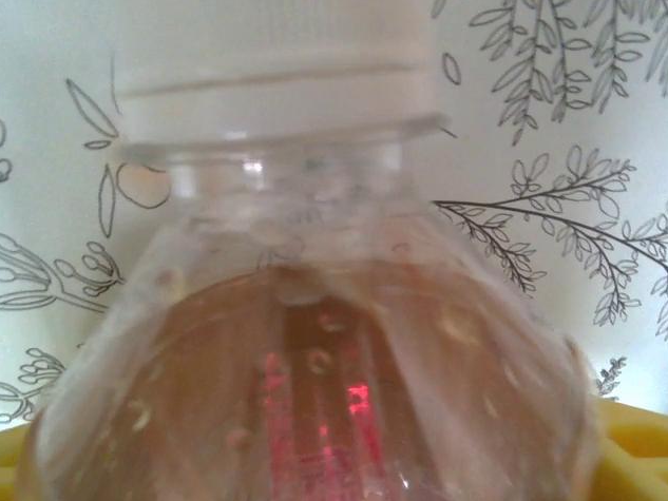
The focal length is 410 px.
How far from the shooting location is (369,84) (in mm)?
73

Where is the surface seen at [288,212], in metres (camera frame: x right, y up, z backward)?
(-0.009, 0.007, -0.078)

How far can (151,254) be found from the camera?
0.079m

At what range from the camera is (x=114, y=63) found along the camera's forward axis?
0.068 metres

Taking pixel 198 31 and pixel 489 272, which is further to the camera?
pixel 489 272

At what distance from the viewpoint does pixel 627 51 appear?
0.247 feet

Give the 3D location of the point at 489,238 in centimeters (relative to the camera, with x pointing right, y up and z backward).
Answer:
(3.3, 0.2, -8.6)

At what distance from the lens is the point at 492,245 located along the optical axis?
87 mm

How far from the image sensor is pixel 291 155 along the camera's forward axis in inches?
2.95

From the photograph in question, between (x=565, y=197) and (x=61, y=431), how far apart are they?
10.5 centimetres

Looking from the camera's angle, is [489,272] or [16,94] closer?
[16,94]

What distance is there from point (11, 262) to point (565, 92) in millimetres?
110

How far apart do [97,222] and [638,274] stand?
0.117 m

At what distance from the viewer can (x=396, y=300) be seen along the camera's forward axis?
2.97 inches

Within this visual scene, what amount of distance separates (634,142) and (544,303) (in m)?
0.038

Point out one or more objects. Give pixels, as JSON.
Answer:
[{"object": "white-capped bottle", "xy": [313, 357]}]

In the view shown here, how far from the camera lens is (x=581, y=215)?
0.087m
